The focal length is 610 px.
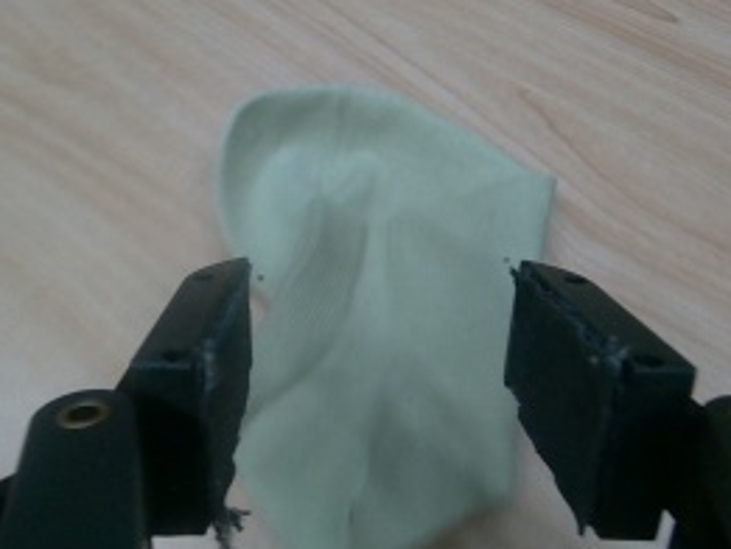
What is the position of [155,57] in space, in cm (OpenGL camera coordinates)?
(-7.5, 7.7, -21.2)

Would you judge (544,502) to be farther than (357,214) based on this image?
No

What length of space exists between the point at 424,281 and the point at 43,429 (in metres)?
0.122

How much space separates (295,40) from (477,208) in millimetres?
92

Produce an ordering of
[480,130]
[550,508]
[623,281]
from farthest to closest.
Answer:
[480,130]
[623,281]
[550,508]

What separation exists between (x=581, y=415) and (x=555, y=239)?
106mm

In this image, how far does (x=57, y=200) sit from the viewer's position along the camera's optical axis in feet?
0.616

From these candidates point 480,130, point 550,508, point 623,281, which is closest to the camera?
point 550,508

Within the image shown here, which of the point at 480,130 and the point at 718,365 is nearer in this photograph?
the point at 718,365

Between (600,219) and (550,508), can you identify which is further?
(600,219)

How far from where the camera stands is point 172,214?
7.29 inches

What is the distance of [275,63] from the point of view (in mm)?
211

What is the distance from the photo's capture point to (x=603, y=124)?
19.7cm

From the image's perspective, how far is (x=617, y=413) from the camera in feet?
0.244

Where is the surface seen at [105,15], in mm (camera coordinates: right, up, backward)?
(-97, 97, -221)

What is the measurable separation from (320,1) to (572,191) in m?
0.114

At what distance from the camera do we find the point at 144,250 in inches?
7.08

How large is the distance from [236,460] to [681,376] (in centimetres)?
11.3

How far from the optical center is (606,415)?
75 mm

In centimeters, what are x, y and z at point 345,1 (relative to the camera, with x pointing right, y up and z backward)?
(-0.7, 10.0, -22.3)

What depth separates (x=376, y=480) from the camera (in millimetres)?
152

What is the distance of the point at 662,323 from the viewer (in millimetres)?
169
